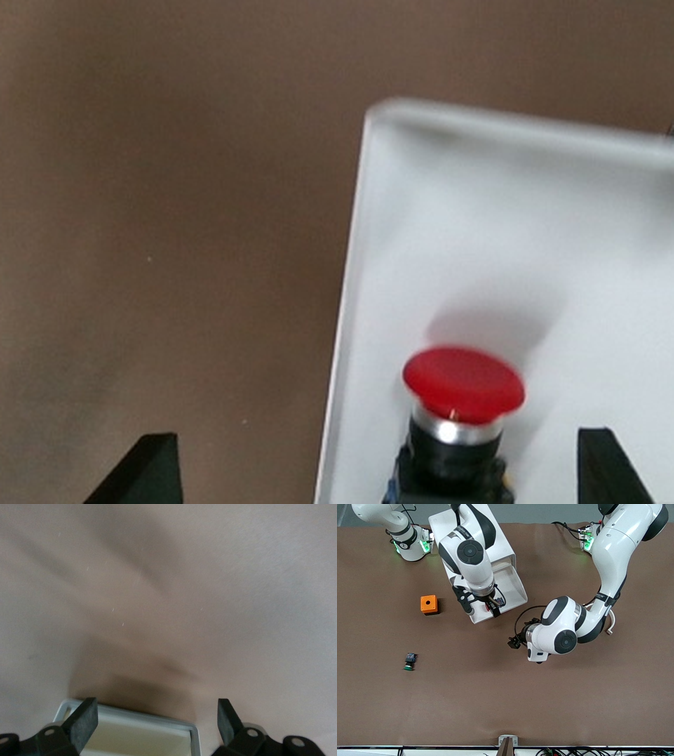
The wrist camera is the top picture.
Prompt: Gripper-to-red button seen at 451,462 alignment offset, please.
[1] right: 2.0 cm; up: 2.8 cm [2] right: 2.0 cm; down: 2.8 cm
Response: [2] right: 2.0 cm; down: 2.8 cm

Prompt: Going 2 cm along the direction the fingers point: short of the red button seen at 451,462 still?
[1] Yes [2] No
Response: [1] Yes

